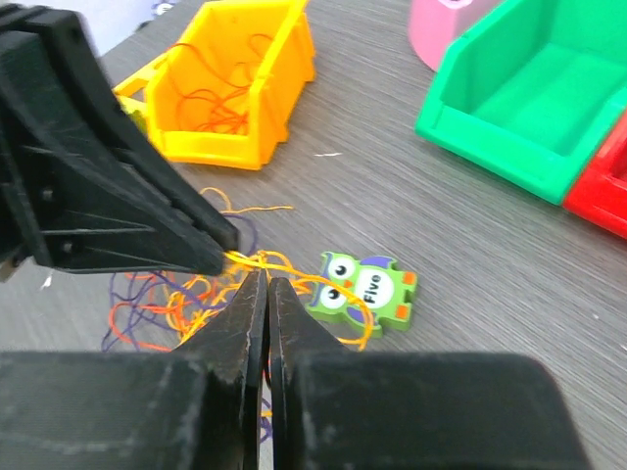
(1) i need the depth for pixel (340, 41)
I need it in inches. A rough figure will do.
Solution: I'd say 19 in.
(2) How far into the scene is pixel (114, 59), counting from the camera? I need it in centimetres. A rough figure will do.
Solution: Pixel (114, 59) sits about 58 cm away.
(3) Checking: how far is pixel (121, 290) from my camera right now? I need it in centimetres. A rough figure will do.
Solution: Depth: 36 cm.
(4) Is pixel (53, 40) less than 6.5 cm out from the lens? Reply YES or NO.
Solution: NO
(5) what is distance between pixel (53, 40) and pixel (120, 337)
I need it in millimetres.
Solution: Straight line: 251 mm.
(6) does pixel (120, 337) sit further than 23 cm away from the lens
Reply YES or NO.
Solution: YES
